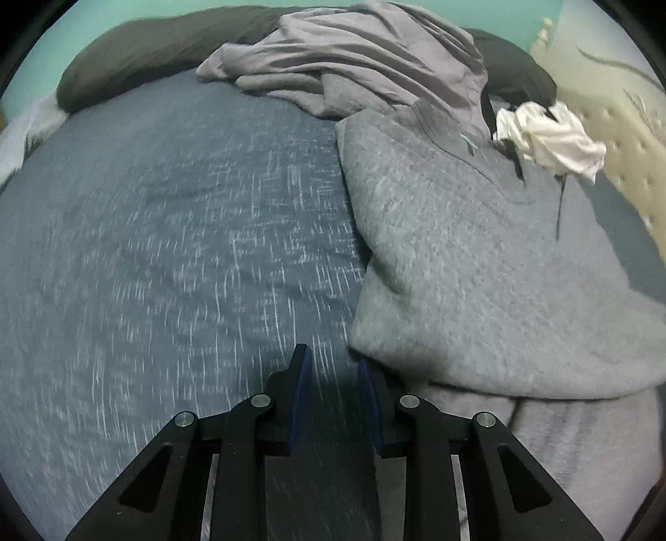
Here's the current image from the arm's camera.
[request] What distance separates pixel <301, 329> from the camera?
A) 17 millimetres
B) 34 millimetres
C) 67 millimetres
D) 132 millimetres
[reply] D) 132 millimetres
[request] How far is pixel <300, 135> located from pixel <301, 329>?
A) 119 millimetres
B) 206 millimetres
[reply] B) 206 millimetres
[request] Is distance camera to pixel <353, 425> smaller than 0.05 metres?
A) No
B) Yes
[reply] A) No
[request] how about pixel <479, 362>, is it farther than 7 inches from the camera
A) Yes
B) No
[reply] B) No
